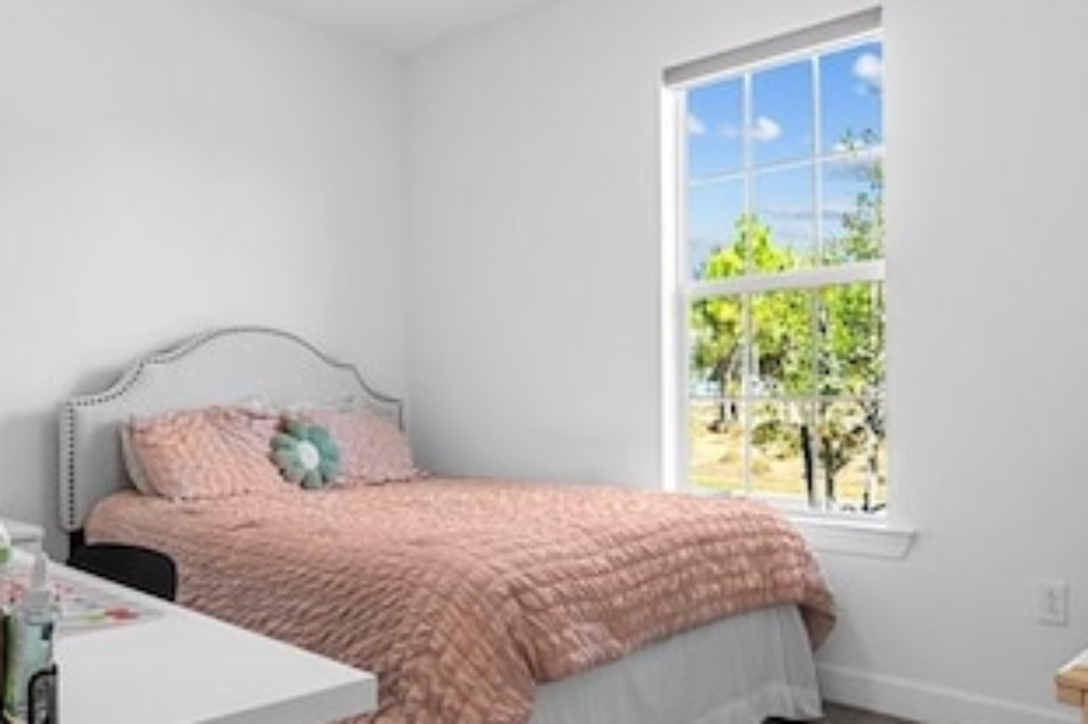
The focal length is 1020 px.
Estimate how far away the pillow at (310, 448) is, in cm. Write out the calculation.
Endpoints: (304, 417), (304, 490)
Actual span ≈ 28.0 cm
Span in the image = 490 - 417 = 73 px
Depth = focal length * actual span / span in the image = 1020 * 28.0 / 73 = 391.2 cm
